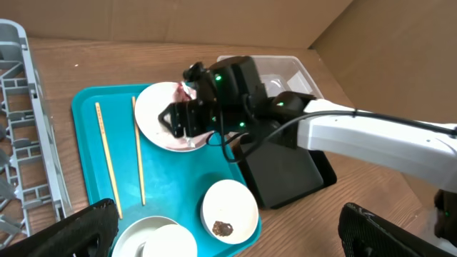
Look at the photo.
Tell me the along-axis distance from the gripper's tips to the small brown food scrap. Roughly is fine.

That'd be 246 millimetres.

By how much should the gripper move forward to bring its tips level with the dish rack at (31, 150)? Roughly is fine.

256 millimetres or so.

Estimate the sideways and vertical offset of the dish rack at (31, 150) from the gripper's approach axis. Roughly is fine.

You'd move 330 millimetres left and 129 millimetres down.

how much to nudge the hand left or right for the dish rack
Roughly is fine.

Best guess: 330 millimetres left.

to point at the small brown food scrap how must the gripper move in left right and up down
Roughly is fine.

You'd go 12 millimetres left and 299 millimetres down.

